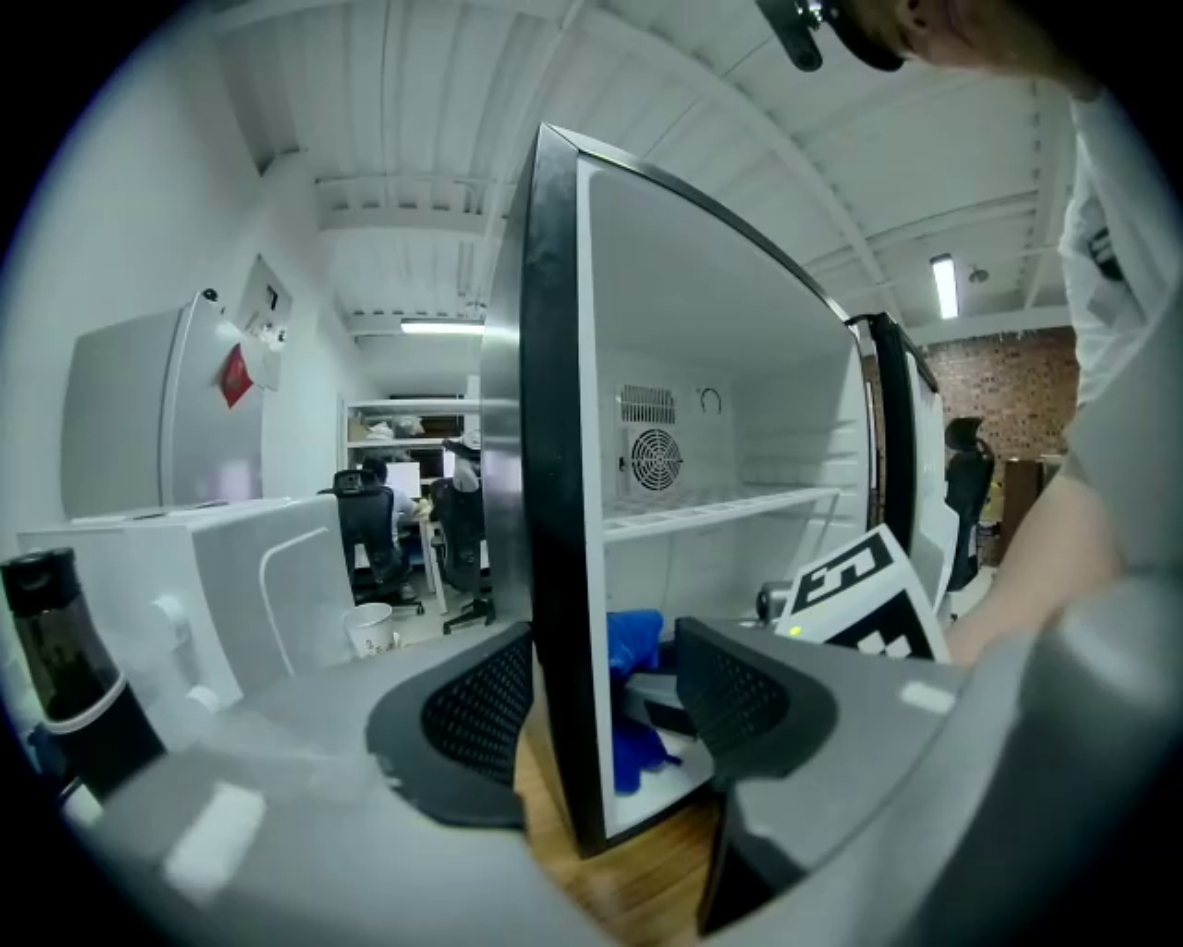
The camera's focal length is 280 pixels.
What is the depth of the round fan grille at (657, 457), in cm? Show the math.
Real size ≈ 7.8 cm
Edges: (657, 430), (657, 489)
Size in pixels = 489 - 430 = 59 px
Distance from the camera = focal length · real size / size in pixels = 280 · 7.8 / 59 = 37.0 cm
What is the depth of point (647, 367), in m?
0.361
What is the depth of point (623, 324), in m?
0.268
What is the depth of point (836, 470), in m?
0.300
